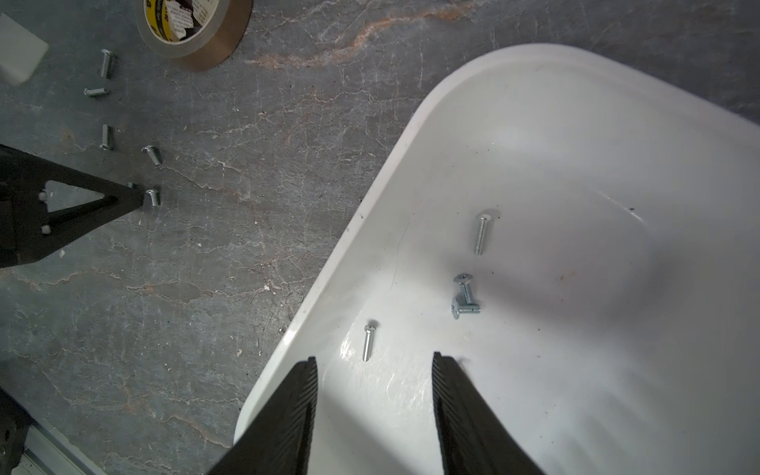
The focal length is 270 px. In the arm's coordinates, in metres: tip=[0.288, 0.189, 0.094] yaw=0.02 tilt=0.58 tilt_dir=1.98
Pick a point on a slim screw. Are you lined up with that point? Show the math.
Slim screw: at (368, 327)
Spot straight below the gripper: (406, 321)
Error right in the image ≈ -0.025 m
Error up in the image ≈ -0.004 m
Image right, in the arm's axes = (cos(yaw), sin(yaw)) = (cos(0.02), sin(0.02)) = (1.000, 0.020)
Image up, in the arm's axes = (-sin(yaw), cos(yaw)) = (-0.020, 1.000)
Move = error right × image right + error up × image up = -0.025 × (1.000, 0.020) + (-0.004) × (-0.020, 1.000) = (-0.025, -0.005) m
New position = tip + move = (0.288, 0.189) + (-0.025, -0.005) = (0.263, 0.184) m
Distance to move = √((-0.025)² + (-0.005)²) = 0.025 m
Lined up (within 0.02 m)? 0.025 ≥ 0.02, so no
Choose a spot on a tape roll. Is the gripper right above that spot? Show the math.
Tape roll: at (204, 48)
Spot straight below the gripper: (406, 321)
Error right in the image ≈ -0.154 m
Error up in the image ≈ 0.188 m
Image right, in the arm's axes = (cos(yaw), sin(yaw)) = (cos(0.02), sin(0.02)) = (1.000, 0.020)
Image up, in the arm's axes = (-sin(yaw), cos(yaw)) = (-0.020, 1.000)
Move = error right × image right + error up × image up = -0.154 × (1.000, 0.020) + 0.188 × (-0.020, 1.000) = (-0.158, 0.185) m
New position = tip + move = (0.288, 0.189) + (-0.158, 0.185) = (0.130, 0.374) m
Distance to move = √((-0.158)² + 0.185²) = 0.243 m
Lined up (within 0.02 m)? 0.243 ≥ 0.02, so no
